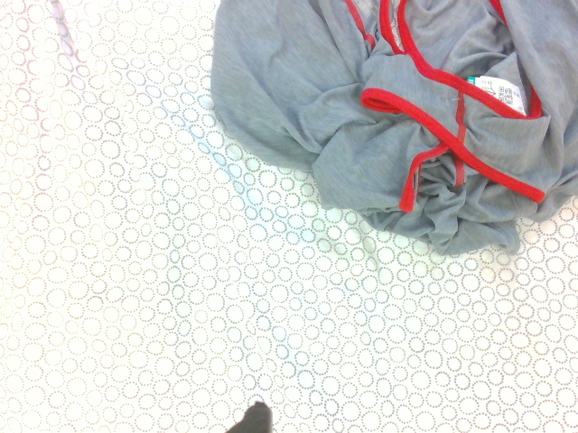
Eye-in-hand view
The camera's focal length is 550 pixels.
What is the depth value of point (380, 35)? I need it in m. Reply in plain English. I'd estimate 0.514 meters.
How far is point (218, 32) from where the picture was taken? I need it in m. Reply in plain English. Approximately 0.501 meters.
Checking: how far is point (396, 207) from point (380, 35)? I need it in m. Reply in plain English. Best guess: 0.165 meters.
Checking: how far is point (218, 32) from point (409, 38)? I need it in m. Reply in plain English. approx 0.176 meters
